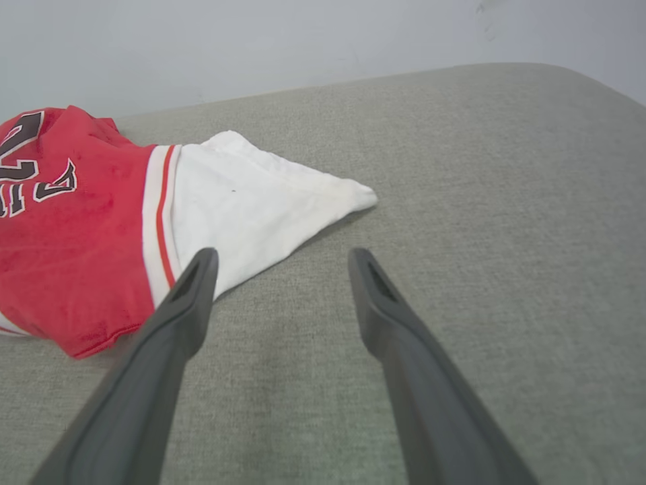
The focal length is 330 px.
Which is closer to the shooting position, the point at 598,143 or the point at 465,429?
the point at 465,429

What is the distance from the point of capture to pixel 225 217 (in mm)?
184

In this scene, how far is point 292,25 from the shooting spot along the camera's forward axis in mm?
479

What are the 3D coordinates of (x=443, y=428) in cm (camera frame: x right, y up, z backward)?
(2.1, -3.3, -6.1)

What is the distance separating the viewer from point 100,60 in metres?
0.470

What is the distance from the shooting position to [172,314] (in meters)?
0.075

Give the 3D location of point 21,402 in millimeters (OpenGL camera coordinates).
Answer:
(-129, -69, -122)

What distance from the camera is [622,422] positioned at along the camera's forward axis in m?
0.118

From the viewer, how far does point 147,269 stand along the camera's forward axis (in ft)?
0.509

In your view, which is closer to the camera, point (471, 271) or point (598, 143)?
point (471, 271)

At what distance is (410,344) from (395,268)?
88 millimetres

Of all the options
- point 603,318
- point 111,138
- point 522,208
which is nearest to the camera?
point 603,318

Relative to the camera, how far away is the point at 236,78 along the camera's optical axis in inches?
20.26

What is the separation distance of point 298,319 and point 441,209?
0.101 metres

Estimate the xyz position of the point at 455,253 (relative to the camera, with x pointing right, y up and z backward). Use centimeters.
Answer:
(6.3, -0.5, -16.7)

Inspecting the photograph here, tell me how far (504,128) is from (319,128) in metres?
0.133

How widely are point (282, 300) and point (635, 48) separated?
0.739m

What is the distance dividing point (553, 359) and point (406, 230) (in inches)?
3.17

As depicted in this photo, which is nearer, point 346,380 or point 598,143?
point 346,380

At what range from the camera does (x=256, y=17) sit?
1.532ft

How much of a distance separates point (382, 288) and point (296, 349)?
5.9cm

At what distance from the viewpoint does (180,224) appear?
181mm

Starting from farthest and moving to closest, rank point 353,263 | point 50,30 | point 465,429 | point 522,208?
point 50,30 → point 522,208 → point 353,263 → point 465,429
